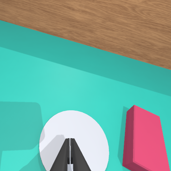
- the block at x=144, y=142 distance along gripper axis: 0.016 metres.
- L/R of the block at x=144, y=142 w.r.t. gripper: Right.
